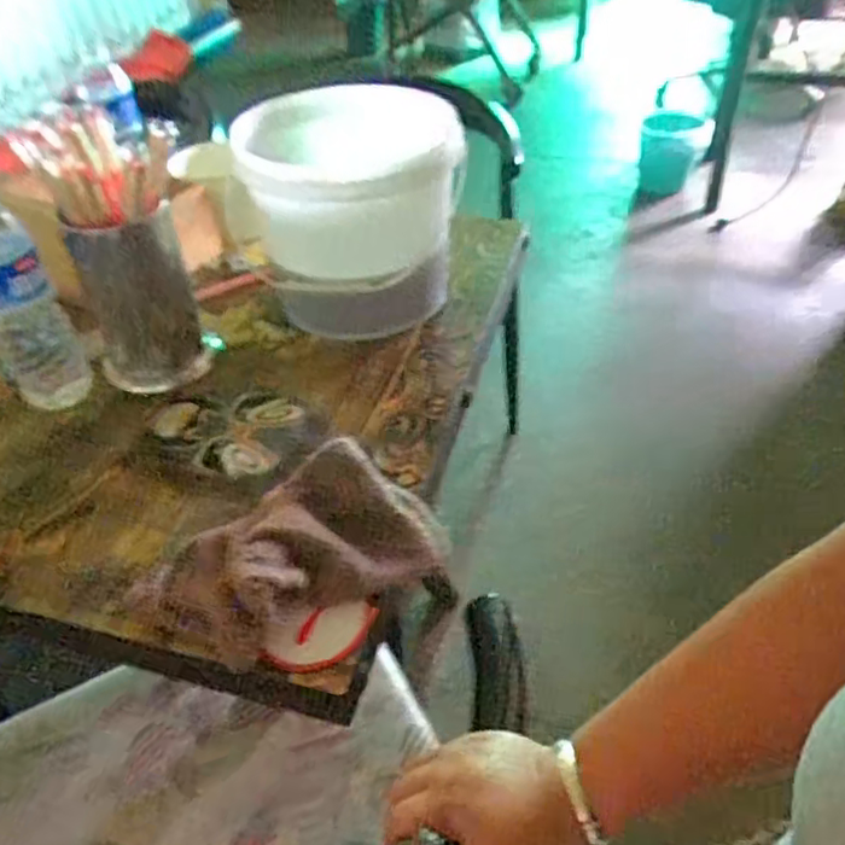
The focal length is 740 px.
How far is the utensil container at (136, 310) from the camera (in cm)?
73.9
